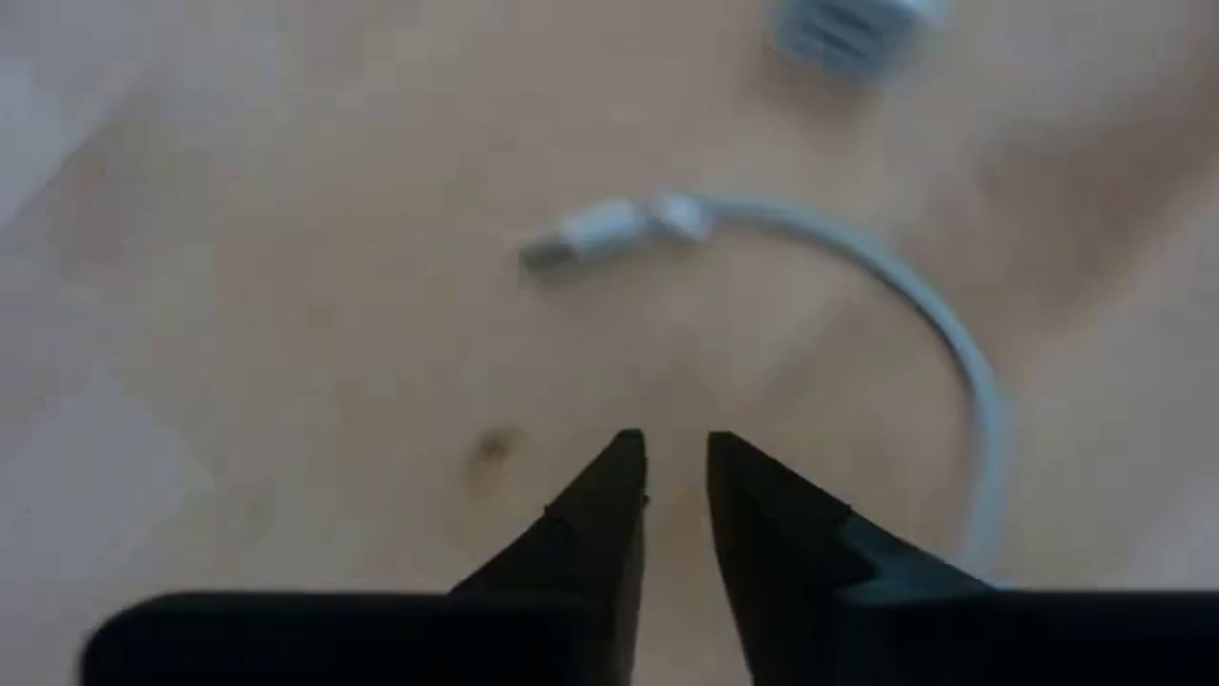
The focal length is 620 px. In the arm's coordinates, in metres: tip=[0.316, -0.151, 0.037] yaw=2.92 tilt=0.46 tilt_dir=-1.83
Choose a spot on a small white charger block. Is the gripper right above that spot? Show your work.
Small white charger block: at (840, 35)
Spot straight below the gripper: (651, 444)
Error right in the image ≈ 0.042 m
Error up in the image ≈ 0.094 m
Image right, in the arm's axes = (cos(yaw), sin(yaw)) = (cos(2.92), sin(2.92)) = (-0.976, 0.220)
Image up, in the arm's axes = (-sin(yaw), cos(yaw)) = (-0.220, -0.976)
Move = error right · image right + error up · image up = 0.042 · (-0.976, 0.220) + 0.094 · (-0.220, -0.976) = (-0.062, -0.083) m
Goal = tip + move = (0.316, -0.151) + (-0.062, -0.083) = (0.254, -0.234) m
Length of the move = √((-0.062)² + (-0.083)²) = 0.104 m
Lined up (within 0.02 m)? 0.104 ≥ 0.02, so no
